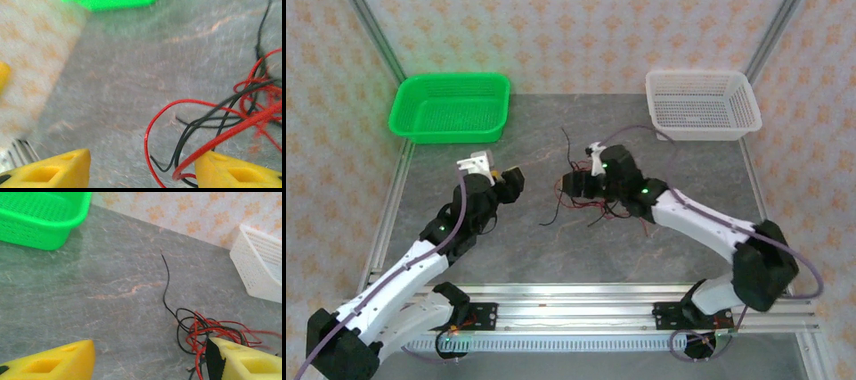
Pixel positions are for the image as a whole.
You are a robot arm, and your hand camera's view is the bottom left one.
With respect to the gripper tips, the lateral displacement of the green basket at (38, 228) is 181 mm left.
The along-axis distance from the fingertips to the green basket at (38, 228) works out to 228 mm.
